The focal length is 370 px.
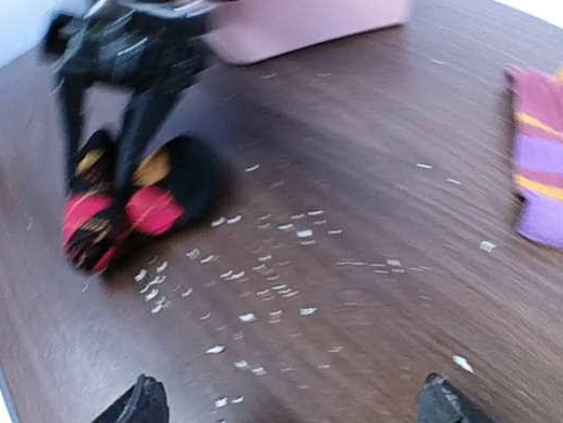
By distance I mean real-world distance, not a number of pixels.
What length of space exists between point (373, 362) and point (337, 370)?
0.052 feet

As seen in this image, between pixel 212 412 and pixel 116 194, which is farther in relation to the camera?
pixel 116 194

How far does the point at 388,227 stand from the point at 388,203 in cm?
1.7

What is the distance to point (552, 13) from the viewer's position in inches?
15.40

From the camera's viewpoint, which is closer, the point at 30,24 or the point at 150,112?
the point at 150,112

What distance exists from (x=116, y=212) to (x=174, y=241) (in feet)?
0.121

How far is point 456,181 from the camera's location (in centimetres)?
20.8

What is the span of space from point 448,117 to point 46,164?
0.323 m

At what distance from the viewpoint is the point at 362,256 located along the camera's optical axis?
0.181 m

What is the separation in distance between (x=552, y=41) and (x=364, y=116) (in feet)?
1.109

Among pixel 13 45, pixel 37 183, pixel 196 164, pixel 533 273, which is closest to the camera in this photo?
pixel 533 273

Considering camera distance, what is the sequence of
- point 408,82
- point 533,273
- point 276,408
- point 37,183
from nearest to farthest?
point 276,408
point 533,273
point 37,183
point 408,82

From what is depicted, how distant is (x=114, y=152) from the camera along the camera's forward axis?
210mm

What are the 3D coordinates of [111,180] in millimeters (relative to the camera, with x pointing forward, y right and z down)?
(194, -98, -18)

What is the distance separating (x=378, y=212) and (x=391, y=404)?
0.103 metres

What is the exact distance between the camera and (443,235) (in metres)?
0.184

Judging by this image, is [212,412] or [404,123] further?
[404,123]

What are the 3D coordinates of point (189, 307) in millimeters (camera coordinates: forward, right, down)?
(172, -45, 47)

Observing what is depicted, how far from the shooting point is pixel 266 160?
0.233m

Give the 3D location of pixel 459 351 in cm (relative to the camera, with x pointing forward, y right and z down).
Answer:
(14.4, 8.0, 6.4)

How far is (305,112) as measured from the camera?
0.862 feet

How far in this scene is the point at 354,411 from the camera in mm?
134

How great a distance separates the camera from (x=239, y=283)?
178 mm
